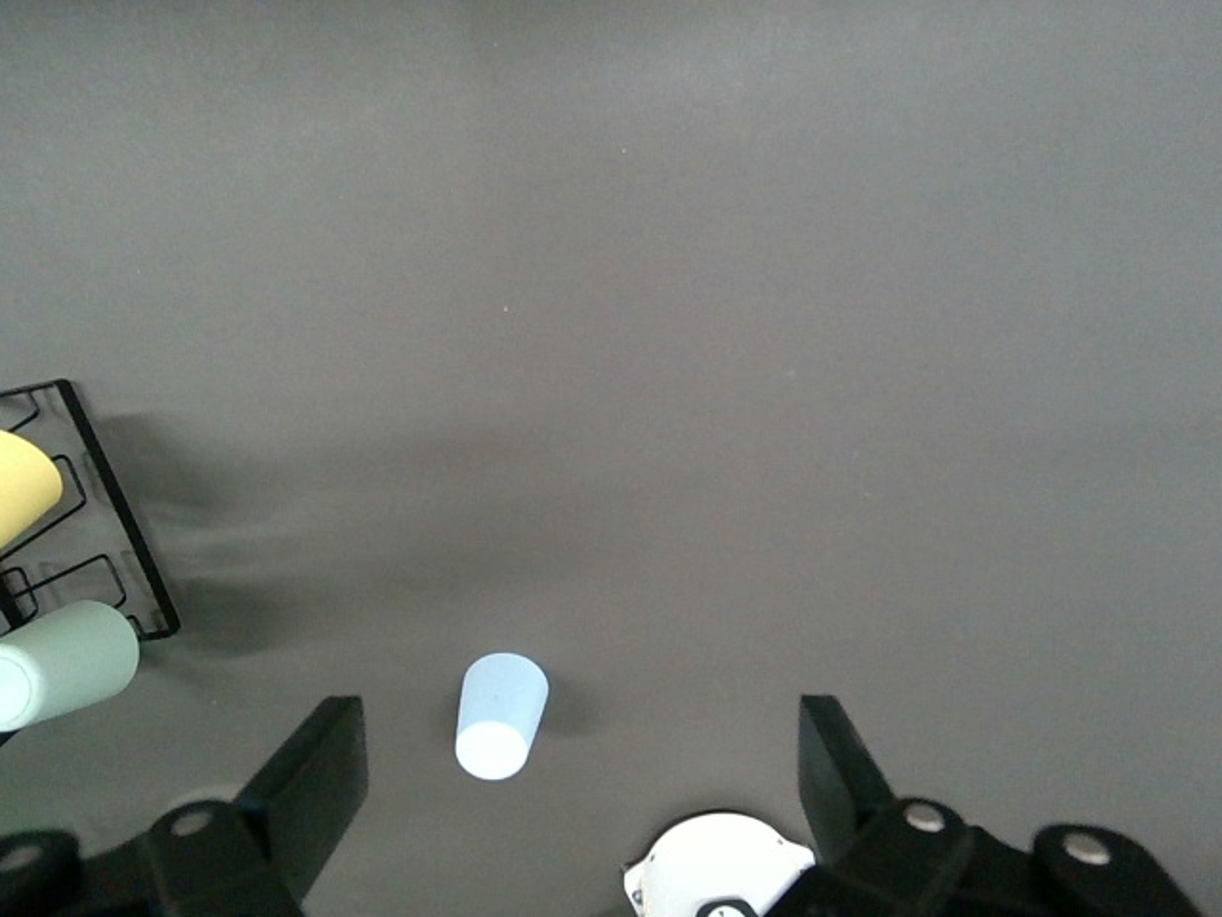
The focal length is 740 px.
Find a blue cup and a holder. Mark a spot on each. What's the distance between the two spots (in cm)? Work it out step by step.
Blue cup: at (501, 717), depth ≈ 57.9 cm
Holder: at (84, 505), depth ≈ 59.8 cm
Gap in the image plane ≈ 38.1 cm
Depth gap = 59.8 - 57.9 = 1.9 cm
Straight-line distance = sqrt(gap in the image plane^2 + depth gap^2) = sqrt(38.1^2 + 1.9^2) = 38.1 cm
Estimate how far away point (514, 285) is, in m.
0.543
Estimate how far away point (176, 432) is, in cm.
57.8
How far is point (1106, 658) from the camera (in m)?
0.664
